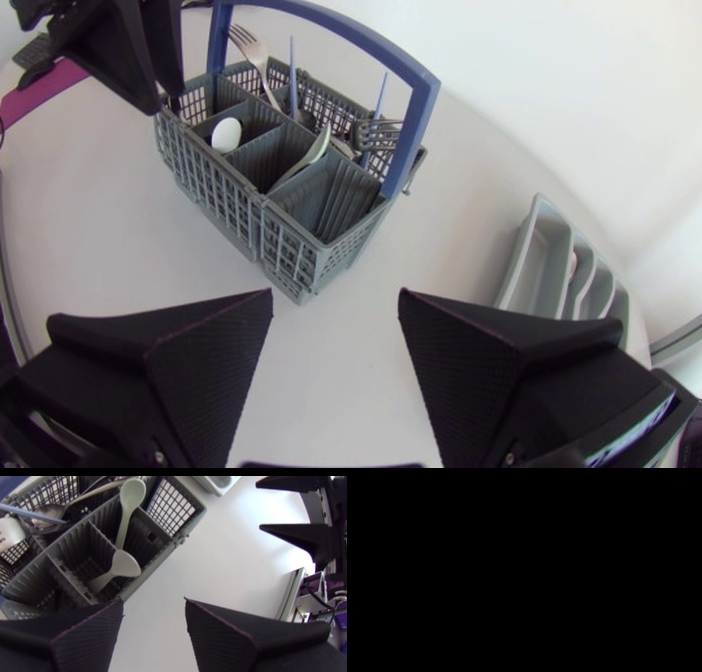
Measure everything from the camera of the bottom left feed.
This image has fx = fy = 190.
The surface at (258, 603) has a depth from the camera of 361 millimeters.
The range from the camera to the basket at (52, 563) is 149 millimeters.
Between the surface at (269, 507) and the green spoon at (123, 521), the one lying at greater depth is the surface at (269, 507).
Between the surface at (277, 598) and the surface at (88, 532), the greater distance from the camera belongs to the surface at (277, 598).
